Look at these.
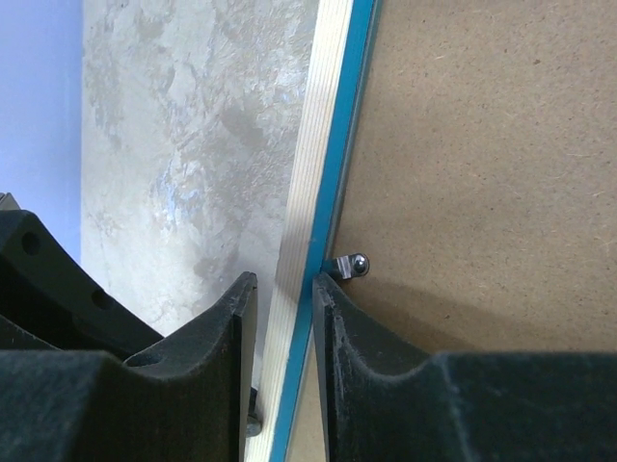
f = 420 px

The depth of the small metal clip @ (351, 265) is 140mm.
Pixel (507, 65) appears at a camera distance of 99mm.
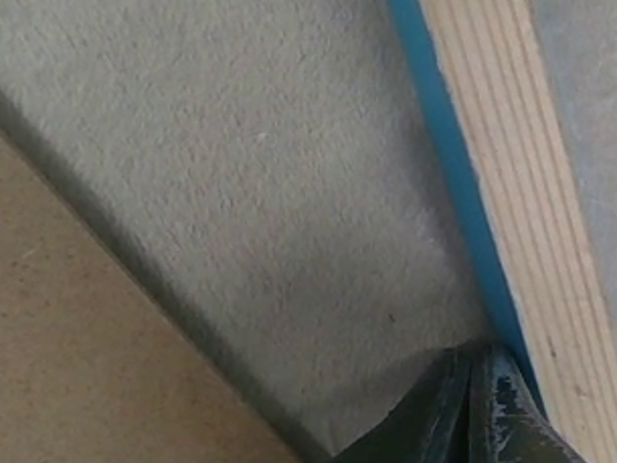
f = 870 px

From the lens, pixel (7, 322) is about 131mm away.
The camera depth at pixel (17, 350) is 133mm.
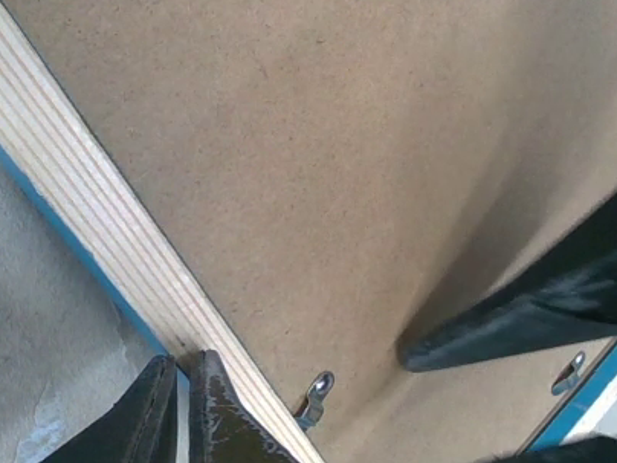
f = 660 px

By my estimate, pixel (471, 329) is 187mm from the camera.
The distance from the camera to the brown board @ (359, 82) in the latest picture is 165mm.
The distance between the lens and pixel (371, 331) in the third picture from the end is 91mm.
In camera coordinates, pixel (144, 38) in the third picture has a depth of 127mm.
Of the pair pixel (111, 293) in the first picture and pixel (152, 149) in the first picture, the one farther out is pixel (111, 293) in the first picture.
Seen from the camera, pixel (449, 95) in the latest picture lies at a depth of 188mm.
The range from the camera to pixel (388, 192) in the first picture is 128mm.
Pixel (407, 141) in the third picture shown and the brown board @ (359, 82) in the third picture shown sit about 25mm from each other.
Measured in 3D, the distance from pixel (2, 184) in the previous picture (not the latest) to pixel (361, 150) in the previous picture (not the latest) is 48mm.
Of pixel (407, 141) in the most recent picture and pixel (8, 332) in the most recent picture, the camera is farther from pixel (407, 141) in the most recent picture.
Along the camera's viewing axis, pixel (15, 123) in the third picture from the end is 414mm out.
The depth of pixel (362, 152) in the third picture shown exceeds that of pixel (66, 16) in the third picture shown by 56mm.
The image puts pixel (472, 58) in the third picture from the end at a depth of 105mm.
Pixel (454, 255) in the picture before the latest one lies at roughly 141mm from the camera.
